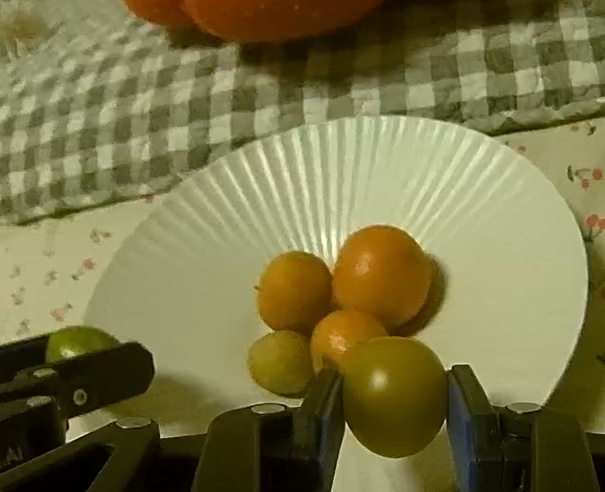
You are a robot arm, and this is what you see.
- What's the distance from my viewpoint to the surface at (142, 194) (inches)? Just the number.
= 15.9
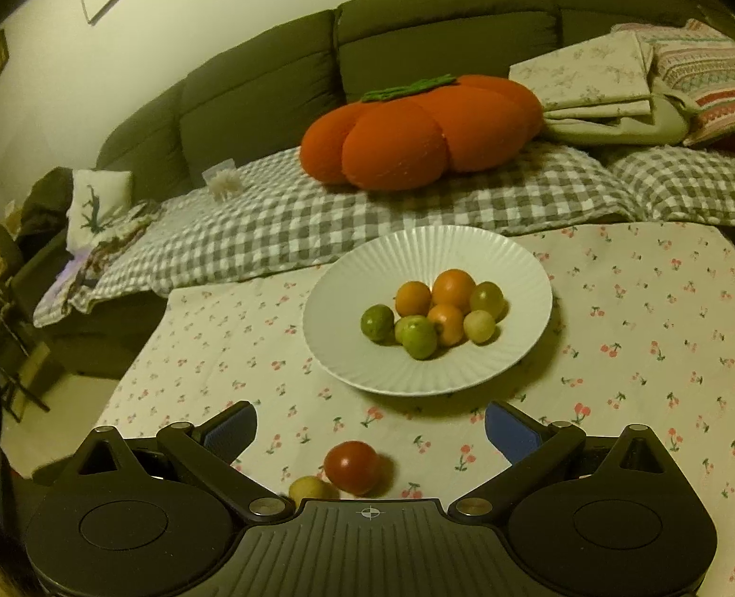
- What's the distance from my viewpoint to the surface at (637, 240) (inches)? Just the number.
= 11.8
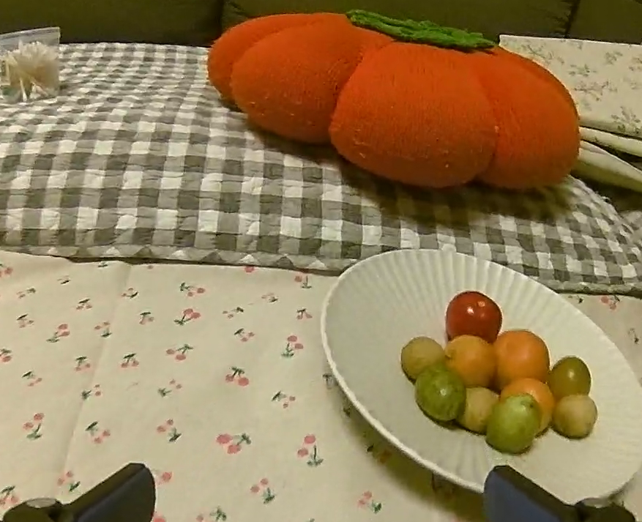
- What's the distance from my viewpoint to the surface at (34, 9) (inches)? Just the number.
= 30.3
